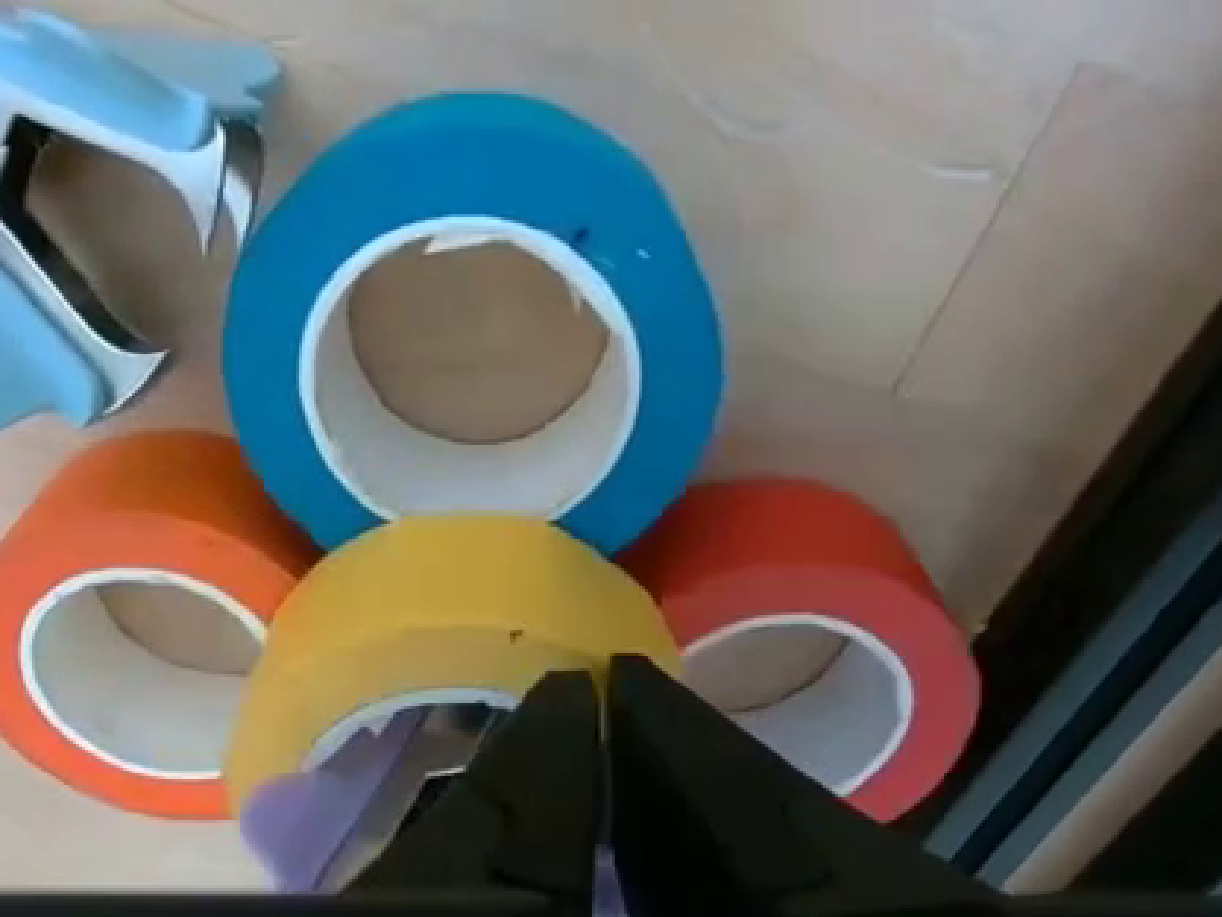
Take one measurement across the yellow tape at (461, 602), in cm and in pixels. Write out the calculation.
Real span ≈ 4.8 cm
Edge pixels: (246, 689), (618, 571)
Span in pixels = √((618 - 246)² + (689 - 571)²) = 390 px
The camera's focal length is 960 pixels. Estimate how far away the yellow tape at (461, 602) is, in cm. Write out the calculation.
Depth = focal length × real span / span in pixels = 960 × 4.8 / 390 = 11.8 cm
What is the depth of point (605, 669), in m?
0.105
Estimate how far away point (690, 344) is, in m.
0.110
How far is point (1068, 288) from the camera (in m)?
0.129
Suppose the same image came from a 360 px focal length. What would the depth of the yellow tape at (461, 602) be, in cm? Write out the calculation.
Depth = focal length × real span / span in pixels = 360 × 4.8 / 390 = 4.4 cm
